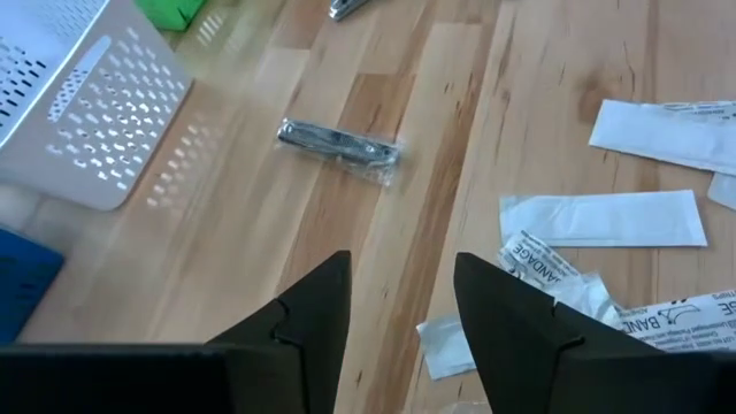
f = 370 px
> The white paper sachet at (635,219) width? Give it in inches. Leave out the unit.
1.1
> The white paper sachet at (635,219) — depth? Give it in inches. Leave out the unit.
7.2
